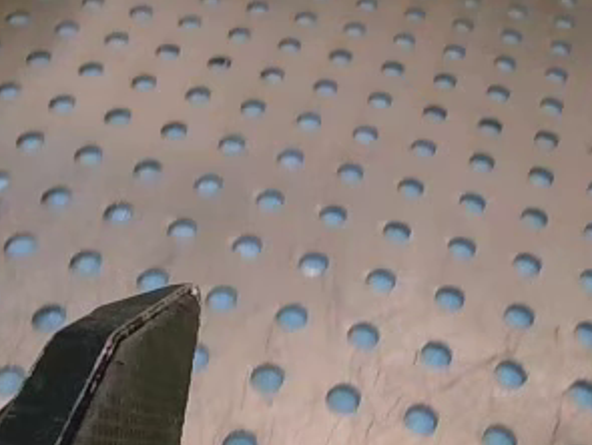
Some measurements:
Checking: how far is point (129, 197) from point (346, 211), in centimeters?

4.9 centimetres

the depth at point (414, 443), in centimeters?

14.1 centimetres

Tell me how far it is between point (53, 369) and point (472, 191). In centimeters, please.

13.1 centimetres

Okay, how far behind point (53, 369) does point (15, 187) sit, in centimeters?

10.8 centimetres

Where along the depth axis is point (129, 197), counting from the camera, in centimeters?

18.2 centimetres

